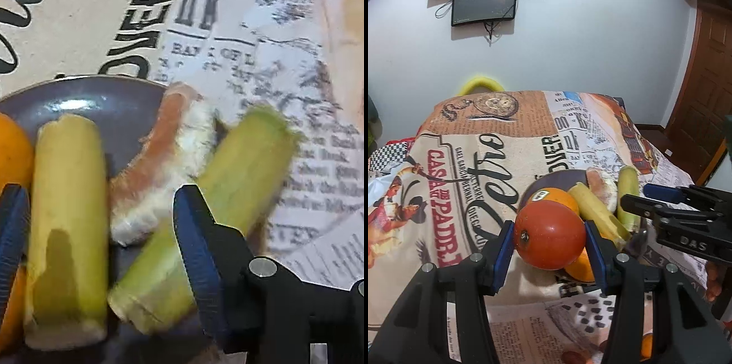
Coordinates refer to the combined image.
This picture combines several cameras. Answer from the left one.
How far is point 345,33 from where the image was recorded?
0.854 feet

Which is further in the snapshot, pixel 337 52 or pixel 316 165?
pixel 337 52

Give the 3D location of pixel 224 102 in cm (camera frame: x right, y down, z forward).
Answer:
(2.8, -5.1, 24.4)

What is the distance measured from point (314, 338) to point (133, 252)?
0.125 metres

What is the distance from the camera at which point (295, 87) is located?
24.5 centimetres

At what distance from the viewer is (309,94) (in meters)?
0.242

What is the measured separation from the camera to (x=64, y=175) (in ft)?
0.544

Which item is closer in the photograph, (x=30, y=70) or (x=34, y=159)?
(x=34, y=159)

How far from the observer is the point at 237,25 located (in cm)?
27.4

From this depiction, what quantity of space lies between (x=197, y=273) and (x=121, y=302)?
0.216 feet

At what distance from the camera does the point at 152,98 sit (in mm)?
228

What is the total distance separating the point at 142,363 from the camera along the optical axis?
6.14 inches

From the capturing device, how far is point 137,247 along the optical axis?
0.192 metres

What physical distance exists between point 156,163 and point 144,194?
1.9cm

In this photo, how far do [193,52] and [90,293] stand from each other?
18.7 cm

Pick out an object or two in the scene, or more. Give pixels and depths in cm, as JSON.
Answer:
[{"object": "peeled pinkish wedge", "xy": [159, 158], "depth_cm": 19.7}, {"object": "dark plate", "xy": [84, 102], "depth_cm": 22.7}]

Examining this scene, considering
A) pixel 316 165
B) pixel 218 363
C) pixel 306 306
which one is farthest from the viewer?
pixel 316 165

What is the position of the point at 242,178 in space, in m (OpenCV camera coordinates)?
(0.026, -0.001, 0.162)
